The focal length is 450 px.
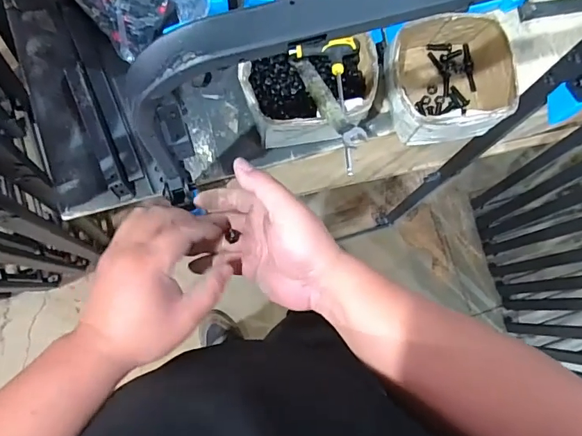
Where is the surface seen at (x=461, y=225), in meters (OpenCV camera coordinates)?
(0.526, 0.023, 1.387)

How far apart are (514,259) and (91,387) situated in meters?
1.287

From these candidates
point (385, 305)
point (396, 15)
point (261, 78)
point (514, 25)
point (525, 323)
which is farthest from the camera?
point (525, 323)

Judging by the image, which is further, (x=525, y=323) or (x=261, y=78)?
(x=525, y=323)

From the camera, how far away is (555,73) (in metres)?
0.559

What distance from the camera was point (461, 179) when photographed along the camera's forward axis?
1.416 m

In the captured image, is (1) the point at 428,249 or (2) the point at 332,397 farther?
(1) the point at 428,249

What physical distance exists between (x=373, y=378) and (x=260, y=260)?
146 millimetres

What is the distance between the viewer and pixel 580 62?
51.7 cm

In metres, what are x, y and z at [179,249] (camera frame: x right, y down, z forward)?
(-0.092, 0.026, 0.371)

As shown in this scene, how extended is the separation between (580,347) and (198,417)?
1308 mm

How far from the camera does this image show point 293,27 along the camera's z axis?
293mm

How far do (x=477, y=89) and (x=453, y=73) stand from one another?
40mm

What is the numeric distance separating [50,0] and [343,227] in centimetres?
96.1

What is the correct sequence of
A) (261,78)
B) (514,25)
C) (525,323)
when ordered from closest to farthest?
(261,78) → (514,25) → (525,323)

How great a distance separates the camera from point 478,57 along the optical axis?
2.030 feet

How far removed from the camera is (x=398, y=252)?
132.3 centimetres

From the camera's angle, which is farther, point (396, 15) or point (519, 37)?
point (519, 37)

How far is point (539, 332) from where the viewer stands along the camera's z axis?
51.85 inches

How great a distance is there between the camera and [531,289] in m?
1.368

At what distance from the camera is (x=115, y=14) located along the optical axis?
0.532 m

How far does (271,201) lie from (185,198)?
12.6 centimetres

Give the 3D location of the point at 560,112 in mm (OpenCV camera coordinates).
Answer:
(336, -132, 561)
